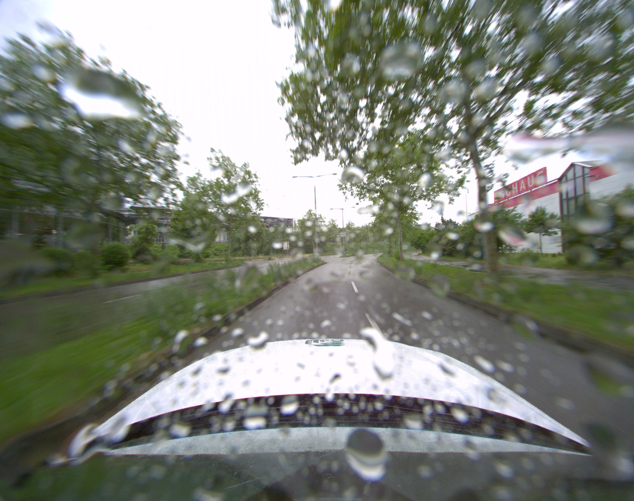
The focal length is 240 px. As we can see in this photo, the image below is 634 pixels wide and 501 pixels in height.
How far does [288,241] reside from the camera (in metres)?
65.9

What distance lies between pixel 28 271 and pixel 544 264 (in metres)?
30.9

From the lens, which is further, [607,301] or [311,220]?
[311,220]

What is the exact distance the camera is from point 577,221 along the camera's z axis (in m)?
11.9

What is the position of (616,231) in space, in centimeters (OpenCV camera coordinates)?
(1278, -74, 1028)

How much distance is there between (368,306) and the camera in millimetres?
6532

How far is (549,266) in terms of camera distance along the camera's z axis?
43.9ft

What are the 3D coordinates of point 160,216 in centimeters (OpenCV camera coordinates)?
(-1124, -226, 1660)

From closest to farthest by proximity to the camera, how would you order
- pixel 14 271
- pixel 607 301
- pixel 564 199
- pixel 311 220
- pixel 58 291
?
pixel 607 301 < pixel 58 291 < pixel 14 271 < pixel 564 199 < pixel 311 220

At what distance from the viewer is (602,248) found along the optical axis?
11.4 meters

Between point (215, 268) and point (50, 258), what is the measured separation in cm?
935

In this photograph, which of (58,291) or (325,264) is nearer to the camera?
(58,291)

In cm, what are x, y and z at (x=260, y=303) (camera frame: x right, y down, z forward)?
(-177, 158, 691)

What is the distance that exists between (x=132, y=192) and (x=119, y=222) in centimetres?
1572

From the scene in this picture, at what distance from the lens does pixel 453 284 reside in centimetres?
864

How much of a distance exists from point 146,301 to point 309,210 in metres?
52.5

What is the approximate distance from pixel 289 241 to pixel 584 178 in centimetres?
5715

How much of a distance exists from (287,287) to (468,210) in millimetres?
62604

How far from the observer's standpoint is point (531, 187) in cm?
3417

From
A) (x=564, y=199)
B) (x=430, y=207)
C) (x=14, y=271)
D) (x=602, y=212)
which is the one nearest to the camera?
(x=602, y=212)

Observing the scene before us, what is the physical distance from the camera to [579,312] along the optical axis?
4.71 meters

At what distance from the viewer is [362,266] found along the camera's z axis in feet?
75.3
